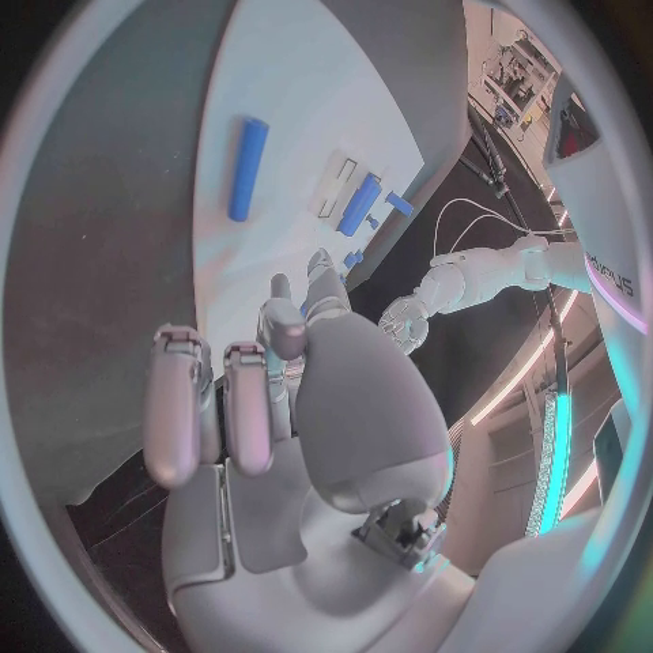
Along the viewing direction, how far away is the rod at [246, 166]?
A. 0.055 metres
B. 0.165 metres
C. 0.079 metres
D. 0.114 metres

C

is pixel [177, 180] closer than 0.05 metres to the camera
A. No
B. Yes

A

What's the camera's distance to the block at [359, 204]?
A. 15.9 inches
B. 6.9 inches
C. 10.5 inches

B

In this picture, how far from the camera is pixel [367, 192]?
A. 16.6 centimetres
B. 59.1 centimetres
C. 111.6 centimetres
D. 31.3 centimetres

A

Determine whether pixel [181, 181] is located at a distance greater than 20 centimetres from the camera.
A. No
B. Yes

A

